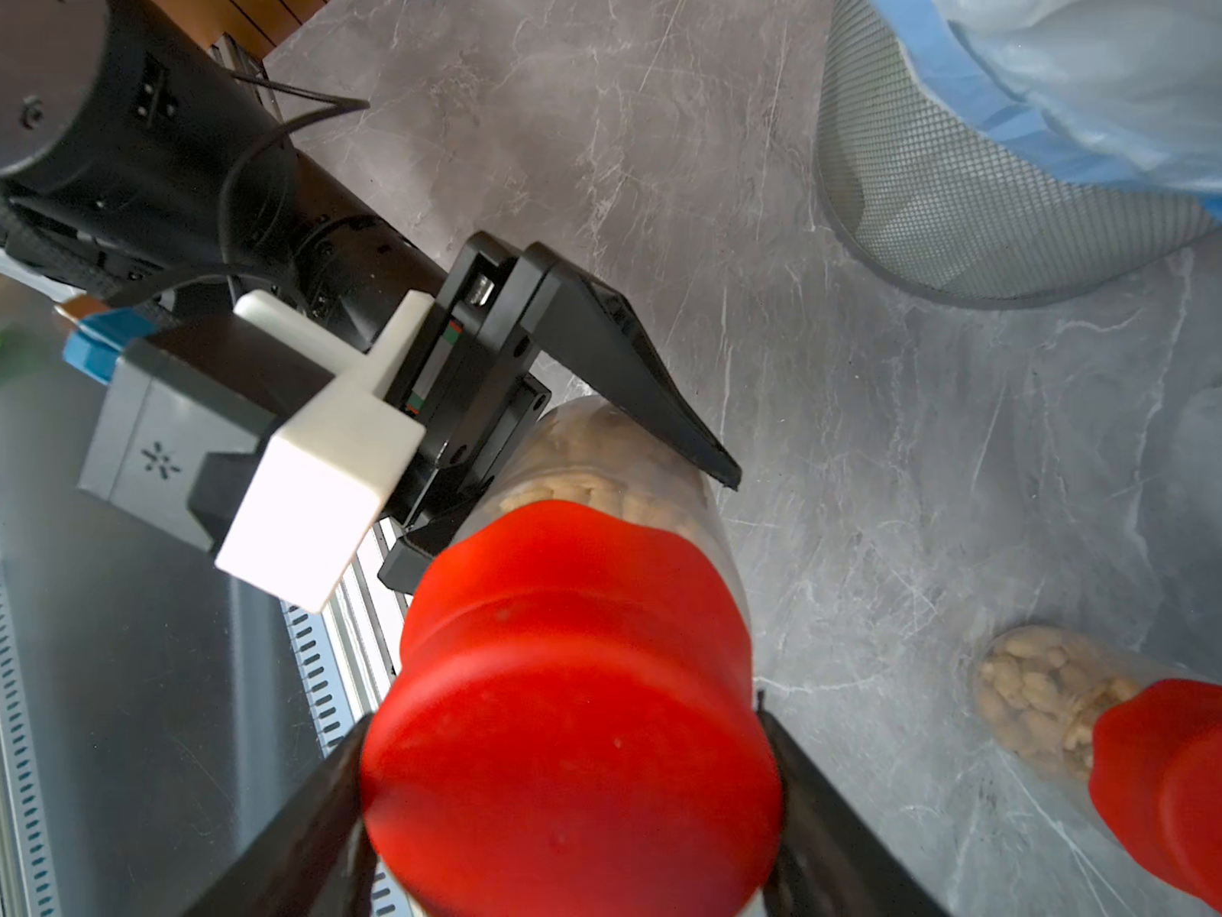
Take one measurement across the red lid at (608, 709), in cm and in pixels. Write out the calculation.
Physical span ≈ 5.1 cm
Endpoints: (379, 709), (751, 709)
Span in pixels = 751 - 379 = 372 px
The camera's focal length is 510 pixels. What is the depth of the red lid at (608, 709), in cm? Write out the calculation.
Distance from the camera = focal length · physical span / span in pixels = 510 · 5.1 / 372 = 7.0 cm
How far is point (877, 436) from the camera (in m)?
0.330
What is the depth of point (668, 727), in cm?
6.6
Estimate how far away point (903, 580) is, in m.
0.318
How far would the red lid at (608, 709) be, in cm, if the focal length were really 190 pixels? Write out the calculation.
Distance from the camera = focal length · physical span / span in pixels = 190 · 5.1 / 372 = 2.6 cm
